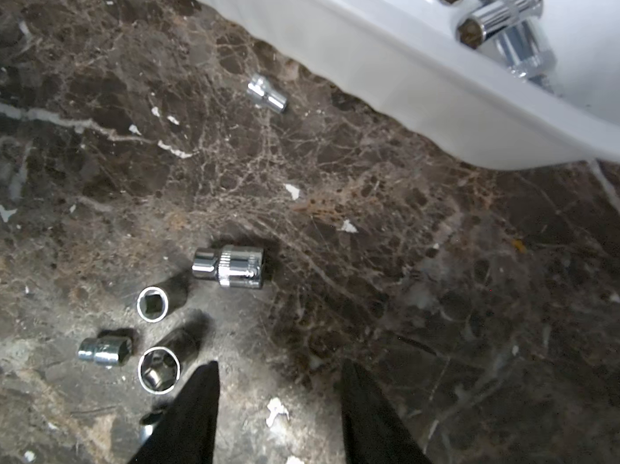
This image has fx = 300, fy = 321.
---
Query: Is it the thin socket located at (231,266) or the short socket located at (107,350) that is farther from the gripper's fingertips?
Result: The short socket.
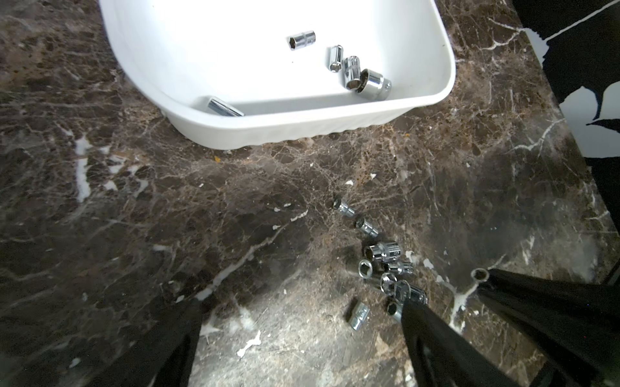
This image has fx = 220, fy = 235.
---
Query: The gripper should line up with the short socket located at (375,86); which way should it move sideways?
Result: Right.
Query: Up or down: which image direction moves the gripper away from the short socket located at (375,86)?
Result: Down.
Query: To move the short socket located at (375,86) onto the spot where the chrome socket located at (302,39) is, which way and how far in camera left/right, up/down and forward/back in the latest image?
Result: 6.9 centimetres to the left, then 4.0 centimetres up, then 0.2 centimetres back.
